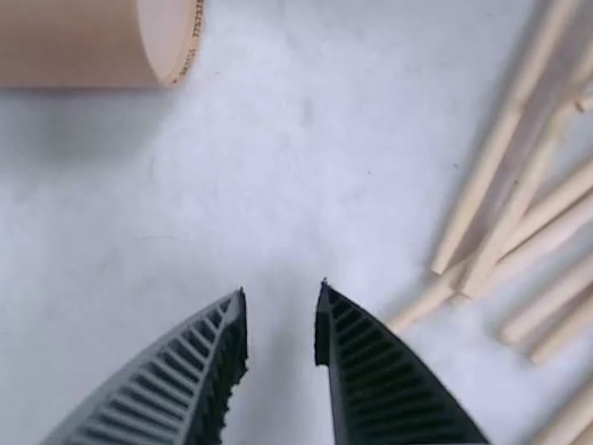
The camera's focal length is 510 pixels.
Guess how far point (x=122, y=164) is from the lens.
around 17.0 centimeters

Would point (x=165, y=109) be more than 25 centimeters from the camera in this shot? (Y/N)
N

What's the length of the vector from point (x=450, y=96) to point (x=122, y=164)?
around 10.6 centimeters

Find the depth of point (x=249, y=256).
around 15.7 centimeters

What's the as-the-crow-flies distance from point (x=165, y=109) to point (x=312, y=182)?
around 5.5 centimeters

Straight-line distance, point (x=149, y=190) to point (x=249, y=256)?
around 4.0 centimeters

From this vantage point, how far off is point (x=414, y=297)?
around 14.7 centimeters

